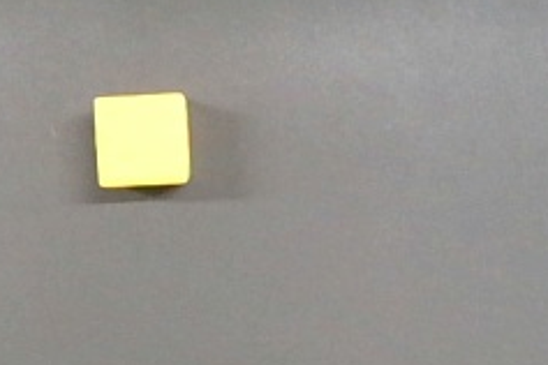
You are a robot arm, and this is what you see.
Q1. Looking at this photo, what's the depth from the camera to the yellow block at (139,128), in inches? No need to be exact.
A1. 20 inches

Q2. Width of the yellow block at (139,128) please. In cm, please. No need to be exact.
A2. 5 centimeters

